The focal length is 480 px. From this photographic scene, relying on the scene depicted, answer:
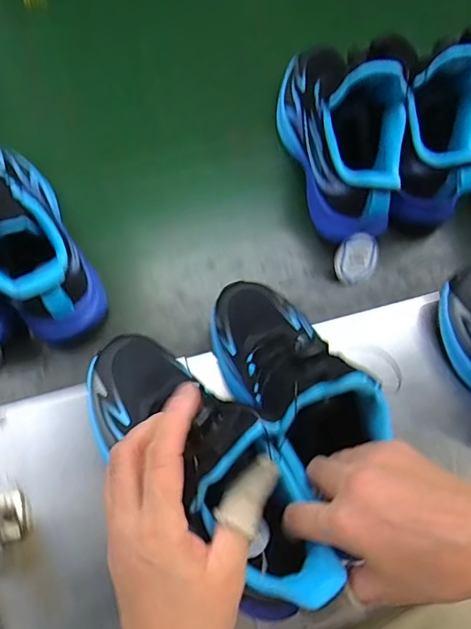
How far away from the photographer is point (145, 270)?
0.485 m

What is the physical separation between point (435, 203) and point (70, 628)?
1.612ft

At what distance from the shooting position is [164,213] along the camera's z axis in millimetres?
510

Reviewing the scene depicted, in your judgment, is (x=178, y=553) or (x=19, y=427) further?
(x=19, y=427)

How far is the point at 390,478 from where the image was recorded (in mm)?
262

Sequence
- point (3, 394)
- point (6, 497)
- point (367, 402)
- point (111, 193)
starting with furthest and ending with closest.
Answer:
point (111, 193) > point (3, 394) > point (6, 497) > point (367, 402)

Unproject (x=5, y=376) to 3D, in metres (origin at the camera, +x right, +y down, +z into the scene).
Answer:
(-0.210, 0.056, 0.438)

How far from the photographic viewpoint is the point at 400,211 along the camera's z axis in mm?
493

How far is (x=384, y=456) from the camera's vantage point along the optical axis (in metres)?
0.276

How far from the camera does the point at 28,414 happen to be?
410 mm

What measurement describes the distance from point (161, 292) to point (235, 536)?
0.274 metres

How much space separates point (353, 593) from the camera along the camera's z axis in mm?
274

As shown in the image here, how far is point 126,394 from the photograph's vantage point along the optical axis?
0.354 m

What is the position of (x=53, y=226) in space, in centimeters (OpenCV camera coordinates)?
(-14.9, -7.2, 39.2)

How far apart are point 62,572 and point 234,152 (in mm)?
432

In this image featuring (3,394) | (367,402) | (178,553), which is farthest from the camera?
(3,394)

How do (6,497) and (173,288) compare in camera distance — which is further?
(173,288)

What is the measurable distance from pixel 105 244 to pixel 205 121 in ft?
0.608

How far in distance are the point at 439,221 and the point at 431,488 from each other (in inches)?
13.10

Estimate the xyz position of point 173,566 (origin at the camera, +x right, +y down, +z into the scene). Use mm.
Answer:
(-30, 122, 232)

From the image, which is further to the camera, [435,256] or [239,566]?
[435,256]

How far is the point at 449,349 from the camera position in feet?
1.456

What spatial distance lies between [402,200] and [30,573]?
46.9cm
